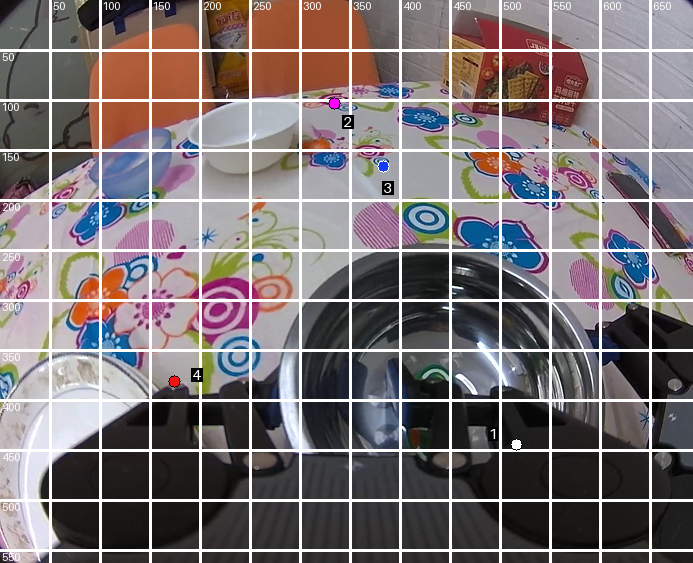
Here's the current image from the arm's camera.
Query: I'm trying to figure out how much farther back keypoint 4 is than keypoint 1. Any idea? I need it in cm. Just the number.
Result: 10.6
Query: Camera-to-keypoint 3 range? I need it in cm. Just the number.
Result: 30.4
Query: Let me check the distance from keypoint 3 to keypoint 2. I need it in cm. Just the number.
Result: 18.4
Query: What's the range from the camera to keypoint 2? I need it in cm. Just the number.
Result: 40.5
